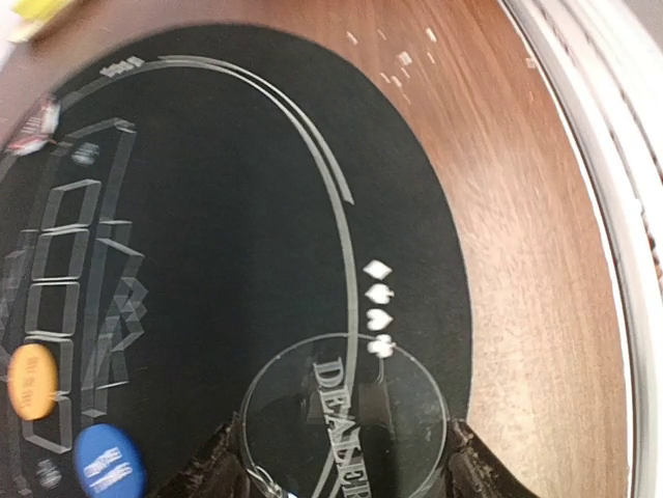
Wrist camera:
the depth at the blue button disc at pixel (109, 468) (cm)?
13.3 centimetres
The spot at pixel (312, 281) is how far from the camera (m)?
0.153 metres
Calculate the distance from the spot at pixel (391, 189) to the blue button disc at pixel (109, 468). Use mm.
206 millimetres
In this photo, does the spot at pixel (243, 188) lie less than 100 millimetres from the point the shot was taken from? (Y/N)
N
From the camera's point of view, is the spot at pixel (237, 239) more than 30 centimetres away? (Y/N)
N
